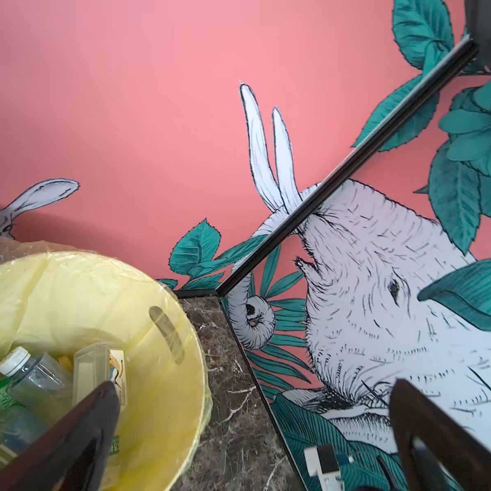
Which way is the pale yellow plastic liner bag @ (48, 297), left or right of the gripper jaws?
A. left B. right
A
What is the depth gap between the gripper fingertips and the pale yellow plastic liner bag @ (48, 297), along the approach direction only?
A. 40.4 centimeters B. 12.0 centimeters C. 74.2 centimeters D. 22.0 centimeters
D
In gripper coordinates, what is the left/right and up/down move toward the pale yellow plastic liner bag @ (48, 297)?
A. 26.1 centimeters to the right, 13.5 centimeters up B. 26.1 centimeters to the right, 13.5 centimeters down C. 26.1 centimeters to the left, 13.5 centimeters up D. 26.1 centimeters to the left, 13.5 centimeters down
D
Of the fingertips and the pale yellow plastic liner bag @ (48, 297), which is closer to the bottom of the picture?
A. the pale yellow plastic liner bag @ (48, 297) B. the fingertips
B
